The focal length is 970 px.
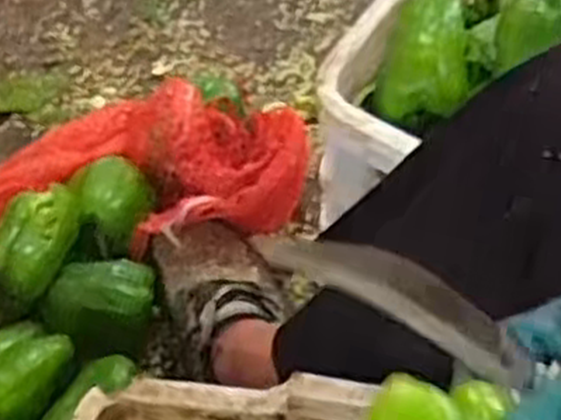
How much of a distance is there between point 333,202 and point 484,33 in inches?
6.69

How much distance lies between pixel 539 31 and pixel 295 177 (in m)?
0.310

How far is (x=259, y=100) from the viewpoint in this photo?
1.031 metres

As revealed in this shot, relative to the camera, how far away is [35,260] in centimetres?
80.6

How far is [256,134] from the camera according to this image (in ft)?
3.012

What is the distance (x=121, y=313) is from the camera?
0.829 metres

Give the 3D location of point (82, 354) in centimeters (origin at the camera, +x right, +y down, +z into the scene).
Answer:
(-17.3, 12.6, 83.7)

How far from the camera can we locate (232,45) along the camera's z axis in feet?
3.525

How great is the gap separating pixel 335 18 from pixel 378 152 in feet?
1.547

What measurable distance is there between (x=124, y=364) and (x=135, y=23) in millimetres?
457

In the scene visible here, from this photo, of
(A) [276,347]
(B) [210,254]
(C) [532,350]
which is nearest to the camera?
(C) [532,350]

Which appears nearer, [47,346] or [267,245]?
[47,346]

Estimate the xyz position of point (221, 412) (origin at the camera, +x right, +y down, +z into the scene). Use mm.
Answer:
(-35, 121, 576)

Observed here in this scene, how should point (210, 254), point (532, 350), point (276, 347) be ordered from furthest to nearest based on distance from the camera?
point (210, 254), point (276, 347), point (532, 350)

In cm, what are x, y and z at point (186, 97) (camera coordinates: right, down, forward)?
(-8.6, -10.2, 87.4)

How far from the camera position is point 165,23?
1090mm

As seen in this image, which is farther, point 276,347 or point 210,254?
point 210,254

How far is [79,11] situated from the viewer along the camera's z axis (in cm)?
110.7

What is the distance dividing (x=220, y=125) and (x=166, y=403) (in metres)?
0.366

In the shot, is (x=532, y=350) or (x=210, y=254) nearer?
(x=532, y=350)

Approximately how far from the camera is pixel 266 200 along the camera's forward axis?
880 mm

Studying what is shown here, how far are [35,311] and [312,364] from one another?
242 millimetres

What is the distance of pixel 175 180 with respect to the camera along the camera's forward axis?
876 millimetres
